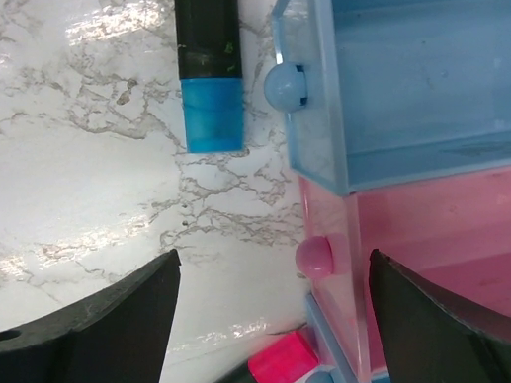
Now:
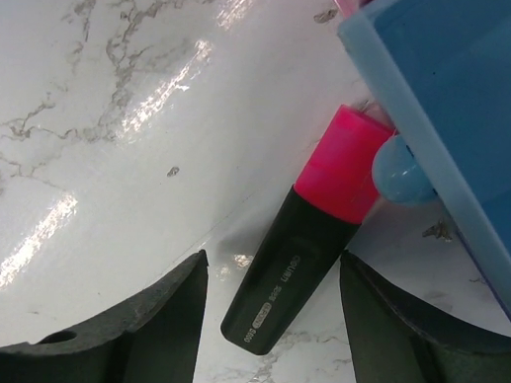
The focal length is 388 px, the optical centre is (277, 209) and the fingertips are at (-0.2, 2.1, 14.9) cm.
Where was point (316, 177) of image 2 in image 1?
[265, 368]
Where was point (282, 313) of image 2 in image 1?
out of view
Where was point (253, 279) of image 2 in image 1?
out of view
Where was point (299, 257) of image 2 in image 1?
out of view
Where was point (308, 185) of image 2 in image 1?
[259, 370]
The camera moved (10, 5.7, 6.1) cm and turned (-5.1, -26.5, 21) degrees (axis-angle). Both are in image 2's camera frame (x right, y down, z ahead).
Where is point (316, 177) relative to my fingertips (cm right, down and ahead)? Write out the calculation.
Same point in image 1: (265, 368)
Lens distortion: small
With the camera's turn undone = (265, 368) rotated by (5.1, 26.5, -21) degrees = (510, 305)
Disparity in x = 510 − 316 = 194 px
Pixels from centre = 510 − 277 = 233 px
Depth = (focal length × move right − pixels from centre × move ahead) / disparity = (388 × 10 − 233 × 6.1) / 194 = (3880 − 1421.3) / 194 = 2458.7 / 194 = 12.7 cm
Right of the camera = (x − centre x) × depth / focal length = (316 − 277) × 12.7 / 388 = 1.3 cm
Down from the camera = (y − centre y) × depth / focal length = (177 − 209) × 12.7 / 388 = -1.0 cm
Offset = (right, down, depth) − fingertips = (1.3, -1.0, 12.7) − (-0.2, 2.1, 14.9) = (1.5, -3.1, -2.2) cm
Between the fingers? no
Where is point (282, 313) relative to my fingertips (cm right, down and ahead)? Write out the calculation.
Same point in image 1: out of view, so can't triangulate
Depth ≈ 14.8 cm
Right of the camera = (x − centre x) × depth / focal length = (282 − 277) × 14.8 / 388 = 0.2 cm
Down from the camera = (y − centre y) × depth / focal length = (313 − 209) × 14.8 / 388 = 4.0 cm
Offset = (right, down, depth) − fingertips = (0.2, 4.0, 14.8) − (-0.2, 2.1, 14.9) = (0.4, 1.9, -0.1) cm
Between the fingers? maybe
